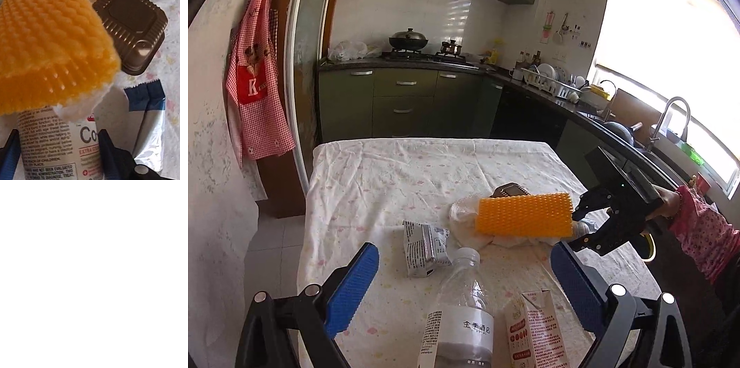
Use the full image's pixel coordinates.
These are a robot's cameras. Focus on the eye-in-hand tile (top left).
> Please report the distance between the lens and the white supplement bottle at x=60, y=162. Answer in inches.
3.3 in
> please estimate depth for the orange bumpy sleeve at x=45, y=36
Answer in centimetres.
6.5 cm
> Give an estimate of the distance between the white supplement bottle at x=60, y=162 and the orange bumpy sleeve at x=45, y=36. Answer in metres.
0.059 m
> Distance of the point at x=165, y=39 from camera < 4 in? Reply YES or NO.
NO
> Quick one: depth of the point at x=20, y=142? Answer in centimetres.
10.1 cm
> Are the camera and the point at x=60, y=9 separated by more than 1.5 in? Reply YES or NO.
YES
